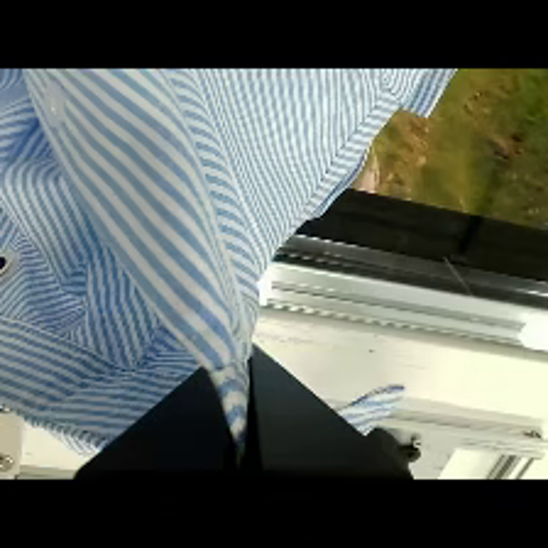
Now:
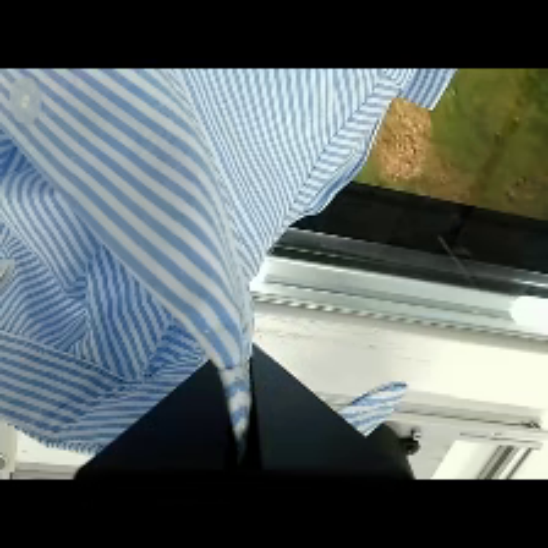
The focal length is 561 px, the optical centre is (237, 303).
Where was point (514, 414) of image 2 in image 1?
[516, 424]
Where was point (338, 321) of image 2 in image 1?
[339, 327]
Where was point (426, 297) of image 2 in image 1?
[425, 304]
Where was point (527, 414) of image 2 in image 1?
[528, 424]
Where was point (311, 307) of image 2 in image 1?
[314, 312]
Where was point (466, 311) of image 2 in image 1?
[464, 319]
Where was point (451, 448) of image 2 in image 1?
[452, 457]
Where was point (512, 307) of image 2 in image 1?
[509, 315]
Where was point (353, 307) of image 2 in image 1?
[352, 312]
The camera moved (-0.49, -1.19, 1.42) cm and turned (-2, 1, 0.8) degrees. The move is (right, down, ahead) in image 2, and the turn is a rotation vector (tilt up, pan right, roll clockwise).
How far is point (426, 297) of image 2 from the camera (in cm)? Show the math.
Same point in image 1: (425, 304)
Lens distortion: small
Corrected for the turn = (425, 304) rotated by (2, -1, -0.8) degrees = (414, 282)
Shift in y = 282 - 297 = -15 px
Pixels from centre = 282 - 303 = -21 px
Depth = (focal length × move down - pixels from centre × move ahead) / shift = (561 × (-1.19) - (-21) × 1.42) / (-15) = (-667.59 - (-29.82)) / (-15) = -637.77 / (-15) = 42.5 cm
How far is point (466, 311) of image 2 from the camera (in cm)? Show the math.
Same point in image 1: (464, 319)
Lens distortion: small
Corrected for the turn = (464, 319) rotated by (2, -1, -0.8) degrees = (453, 296)
Shift in y = 296 - 311 = -15 px
Pixels from centre = 296 - 303 = -7 px
Depth = (focal length × move down - pixels from centre × move ahead) / shift = (561 × (-1.19) - (-7) × 1.42) / (-15) = (-667.59 - (-9.94)) / (-15) = -657.65 / (-15) = 43.8 cm
